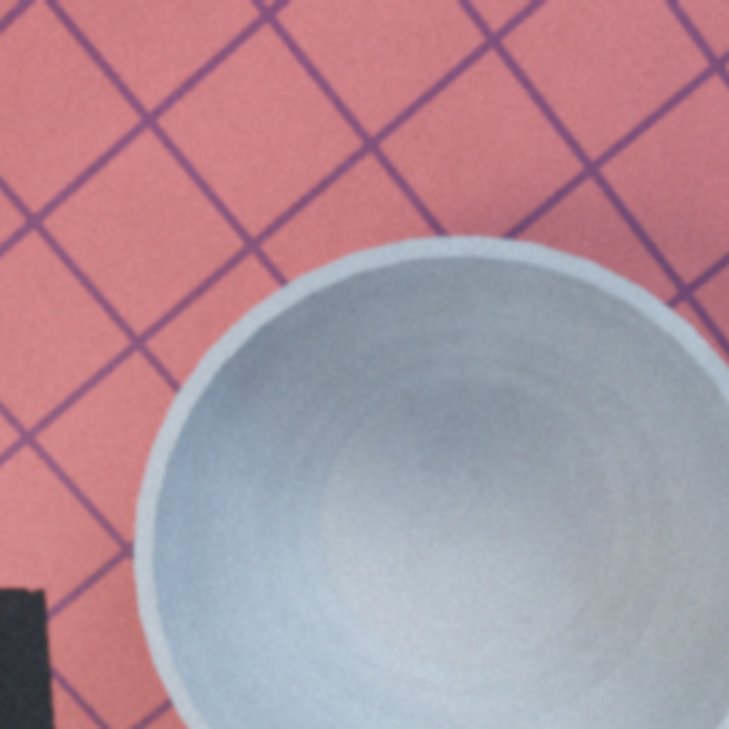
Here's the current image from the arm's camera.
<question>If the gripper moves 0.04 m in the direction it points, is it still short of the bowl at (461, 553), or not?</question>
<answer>yes</answer>
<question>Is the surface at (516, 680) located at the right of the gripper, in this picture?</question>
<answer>yes</answer>
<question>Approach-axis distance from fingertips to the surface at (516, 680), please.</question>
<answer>2.8 in</answer>
